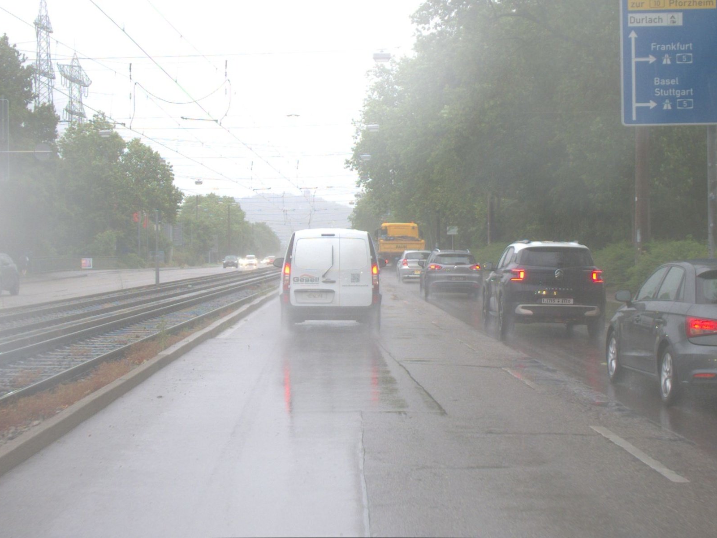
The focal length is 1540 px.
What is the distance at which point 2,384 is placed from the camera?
61.3 ft

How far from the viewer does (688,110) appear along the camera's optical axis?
3901 centimetres

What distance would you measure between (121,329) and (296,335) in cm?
591

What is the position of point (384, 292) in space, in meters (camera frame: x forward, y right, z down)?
(25.48, 0.43, 0.39)

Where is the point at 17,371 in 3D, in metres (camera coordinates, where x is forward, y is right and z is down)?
(21.01, -4.68, 1.39)

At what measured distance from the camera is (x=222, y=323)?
2829 centimetres

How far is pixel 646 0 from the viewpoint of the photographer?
128 feet

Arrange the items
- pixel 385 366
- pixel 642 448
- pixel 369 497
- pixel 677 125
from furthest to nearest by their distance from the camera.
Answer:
pixel 677 125, pixel 385 366, pixel 642 448, pixel 369 497

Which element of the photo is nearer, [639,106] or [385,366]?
[385,366]

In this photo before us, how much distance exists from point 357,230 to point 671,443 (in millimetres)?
13663

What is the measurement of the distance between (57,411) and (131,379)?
3.02 m

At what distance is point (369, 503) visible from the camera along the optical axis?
9.18 meters

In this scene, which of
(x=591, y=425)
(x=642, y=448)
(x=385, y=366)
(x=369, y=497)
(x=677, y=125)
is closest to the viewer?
(x=369, y=497)

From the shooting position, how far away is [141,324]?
32601mm

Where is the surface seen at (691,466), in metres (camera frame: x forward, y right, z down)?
(10.97, 2.37, 1.39)

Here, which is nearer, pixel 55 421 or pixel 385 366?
pixel 55 421

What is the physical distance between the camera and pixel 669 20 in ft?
128

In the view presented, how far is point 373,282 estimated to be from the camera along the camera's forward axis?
25.5 metres

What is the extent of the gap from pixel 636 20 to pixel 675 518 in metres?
31.7

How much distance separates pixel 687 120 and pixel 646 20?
2.74 meters

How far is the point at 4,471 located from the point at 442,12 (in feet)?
134

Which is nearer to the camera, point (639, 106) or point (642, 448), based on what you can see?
point (642, 448)

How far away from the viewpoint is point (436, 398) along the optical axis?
15522mm
